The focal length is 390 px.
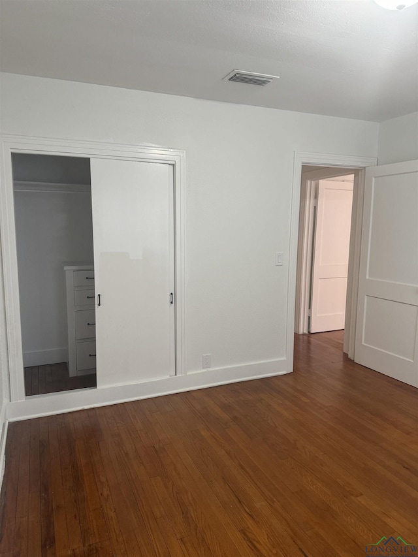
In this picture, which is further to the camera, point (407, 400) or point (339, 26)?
point (407, 400)

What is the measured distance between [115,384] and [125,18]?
263cm

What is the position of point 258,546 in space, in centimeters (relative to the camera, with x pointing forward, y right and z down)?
(184, 23, 126)

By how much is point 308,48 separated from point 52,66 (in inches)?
66.3

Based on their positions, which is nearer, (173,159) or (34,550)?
(34,550)

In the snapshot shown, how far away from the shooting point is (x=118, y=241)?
127 inches

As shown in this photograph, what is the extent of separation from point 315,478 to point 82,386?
7.82ft

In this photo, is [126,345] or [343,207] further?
[343,207]

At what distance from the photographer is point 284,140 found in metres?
3.69

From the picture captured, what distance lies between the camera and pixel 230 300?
3.69 metres

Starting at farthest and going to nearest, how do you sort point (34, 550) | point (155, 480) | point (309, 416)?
point (309, 416) → point (155, 480) → point (34, 550)

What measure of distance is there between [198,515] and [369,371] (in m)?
2.69

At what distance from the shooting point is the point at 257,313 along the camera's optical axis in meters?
3.83

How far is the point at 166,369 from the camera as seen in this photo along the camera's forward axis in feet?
11.5

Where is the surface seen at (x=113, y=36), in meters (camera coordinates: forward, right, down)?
(2.21, -0.54, -1.37)

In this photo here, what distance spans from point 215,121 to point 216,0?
1.56m

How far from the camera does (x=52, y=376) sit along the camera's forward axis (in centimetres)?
406

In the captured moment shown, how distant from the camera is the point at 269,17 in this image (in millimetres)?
1980

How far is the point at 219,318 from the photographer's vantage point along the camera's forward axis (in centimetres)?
366

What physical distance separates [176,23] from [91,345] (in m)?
3.07

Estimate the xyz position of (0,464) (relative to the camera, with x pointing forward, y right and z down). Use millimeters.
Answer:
(2326, -1243, 1112)

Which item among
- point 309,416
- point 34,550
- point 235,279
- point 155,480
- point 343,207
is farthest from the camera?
point 343,207

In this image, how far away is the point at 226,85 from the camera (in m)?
2.99
